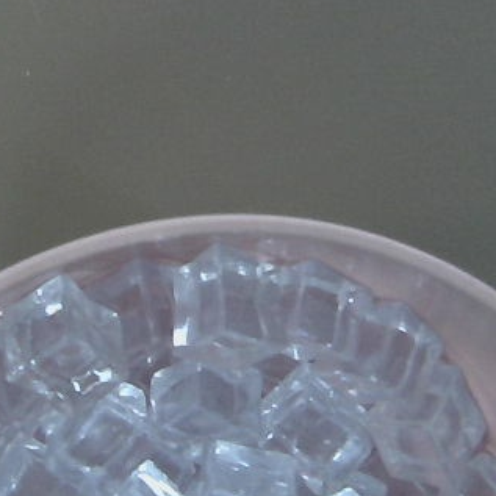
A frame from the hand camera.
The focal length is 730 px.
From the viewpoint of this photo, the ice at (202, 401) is 18 cm away.
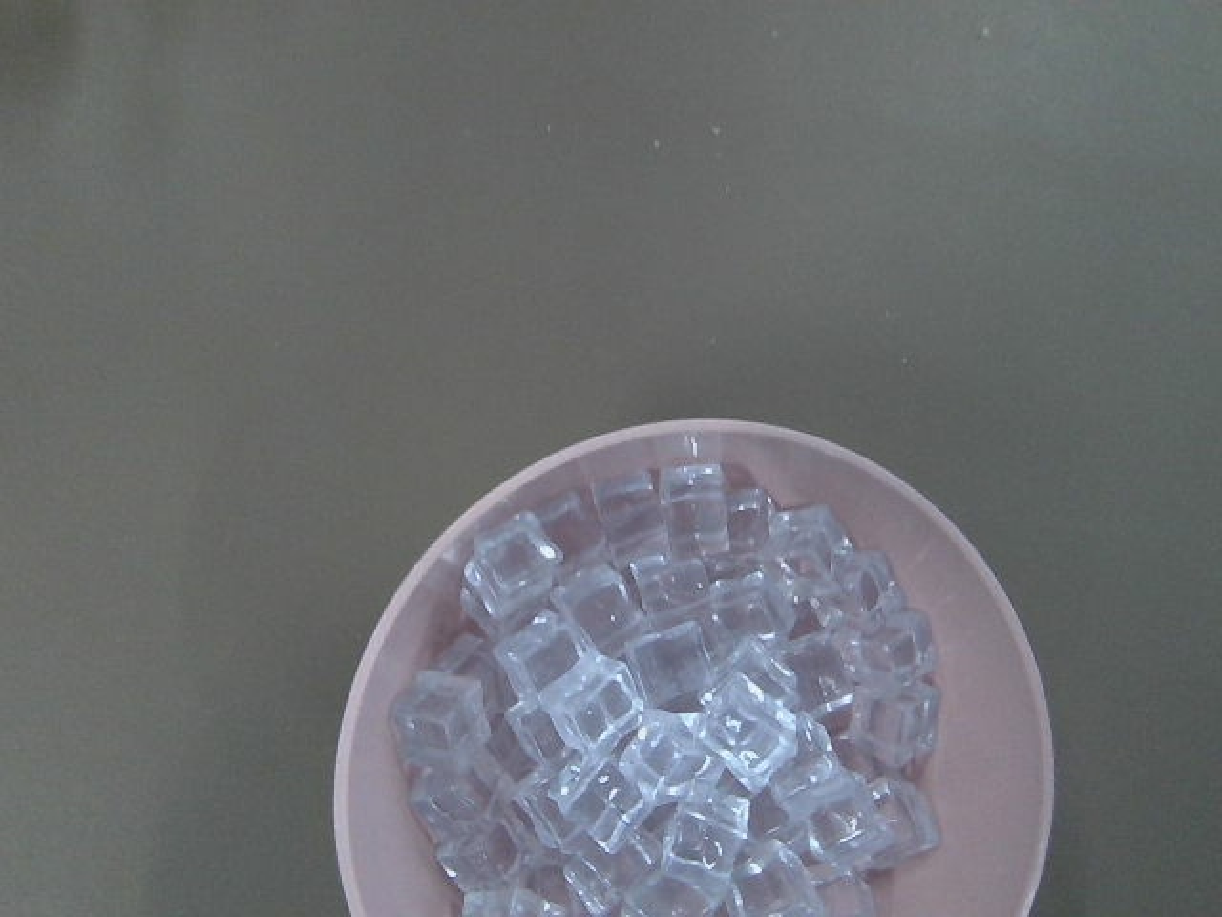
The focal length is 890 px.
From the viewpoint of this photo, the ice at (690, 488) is 27 cm away.
